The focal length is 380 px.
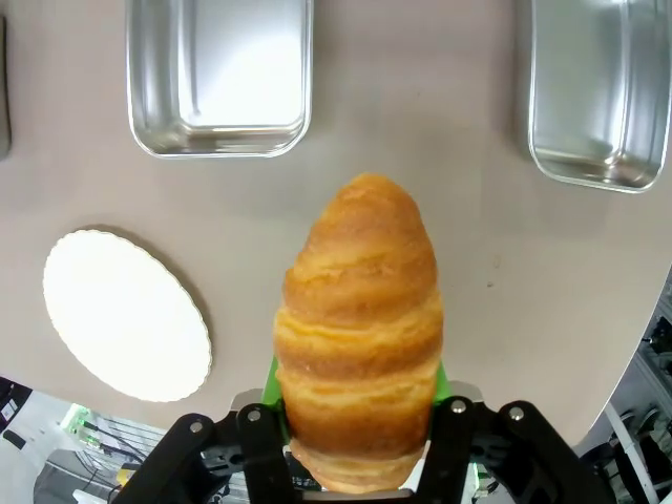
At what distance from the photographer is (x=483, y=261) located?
31.0cm

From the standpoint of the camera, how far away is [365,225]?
10.1 centimetres

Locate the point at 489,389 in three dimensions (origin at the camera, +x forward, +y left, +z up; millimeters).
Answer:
(374, -167, -141)

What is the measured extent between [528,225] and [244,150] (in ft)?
0.766

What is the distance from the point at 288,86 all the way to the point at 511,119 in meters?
0.171

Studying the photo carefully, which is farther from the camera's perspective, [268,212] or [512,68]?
[268,212]

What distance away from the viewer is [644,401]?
49.37 inches

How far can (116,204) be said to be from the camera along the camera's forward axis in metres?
0.311

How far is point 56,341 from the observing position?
0.404m

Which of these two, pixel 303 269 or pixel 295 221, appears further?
pixel 295 221

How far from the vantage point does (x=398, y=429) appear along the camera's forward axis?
0.333 feet

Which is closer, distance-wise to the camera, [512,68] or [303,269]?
[303,269]

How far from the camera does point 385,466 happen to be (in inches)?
4.10

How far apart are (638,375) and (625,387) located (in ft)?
0.269

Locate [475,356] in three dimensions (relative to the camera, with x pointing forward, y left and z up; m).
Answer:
(0.355, -0.139, -0.097)

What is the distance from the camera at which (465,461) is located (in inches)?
3.24

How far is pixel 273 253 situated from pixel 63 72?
27.1 centimetres

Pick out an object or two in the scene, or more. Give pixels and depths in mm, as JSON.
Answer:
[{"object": "bread", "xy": [359, 316], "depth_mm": 100}]
